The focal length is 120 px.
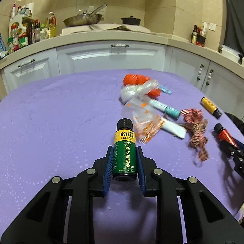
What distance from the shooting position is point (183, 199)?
0.06 metres

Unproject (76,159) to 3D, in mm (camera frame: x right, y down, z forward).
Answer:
(-63, 51, 144)

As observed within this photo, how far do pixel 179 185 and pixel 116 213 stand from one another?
0.08 m

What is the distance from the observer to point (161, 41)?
26.78 inches

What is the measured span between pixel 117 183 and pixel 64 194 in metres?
0.07

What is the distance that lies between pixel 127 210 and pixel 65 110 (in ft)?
0.70

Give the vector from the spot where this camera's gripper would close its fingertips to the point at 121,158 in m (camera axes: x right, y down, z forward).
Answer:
(-0.005, 0.000, -0.027)

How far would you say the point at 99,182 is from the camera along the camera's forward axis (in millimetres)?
71

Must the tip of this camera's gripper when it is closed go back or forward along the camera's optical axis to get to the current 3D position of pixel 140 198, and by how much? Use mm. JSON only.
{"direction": "back", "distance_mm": 21}

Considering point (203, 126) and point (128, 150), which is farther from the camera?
point (203, 126)

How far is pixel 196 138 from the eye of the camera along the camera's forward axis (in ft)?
0.50

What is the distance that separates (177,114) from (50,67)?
0.70 meters

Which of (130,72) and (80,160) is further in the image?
(130,72)

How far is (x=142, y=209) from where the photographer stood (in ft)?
0.33

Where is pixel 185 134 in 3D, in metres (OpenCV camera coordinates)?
(0.113, 0.021, 0.184)

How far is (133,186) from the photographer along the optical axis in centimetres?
12.1

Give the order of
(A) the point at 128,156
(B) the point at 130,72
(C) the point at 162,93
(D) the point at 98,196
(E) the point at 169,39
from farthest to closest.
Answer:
(E) the point at 169,39, (B) the point at 130,72, (C) the point at 162,93, (A) the point at 128,156, (D) the point at 98,196

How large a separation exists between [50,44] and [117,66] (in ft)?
1.55

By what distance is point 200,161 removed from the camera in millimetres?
143

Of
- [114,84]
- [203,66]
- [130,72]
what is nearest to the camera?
[114,84]

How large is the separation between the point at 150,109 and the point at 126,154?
0.09 meters

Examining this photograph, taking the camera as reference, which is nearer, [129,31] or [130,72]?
[130,72]

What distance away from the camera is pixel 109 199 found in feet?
0.36

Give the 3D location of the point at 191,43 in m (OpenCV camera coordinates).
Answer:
(0.662, -0.763, 0.776)

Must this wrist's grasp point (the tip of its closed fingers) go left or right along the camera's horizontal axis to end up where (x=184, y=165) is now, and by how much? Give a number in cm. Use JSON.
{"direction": "right", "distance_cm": 8.5}

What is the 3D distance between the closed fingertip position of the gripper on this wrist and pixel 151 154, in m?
0.05

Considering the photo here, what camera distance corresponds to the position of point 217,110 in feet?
0.72
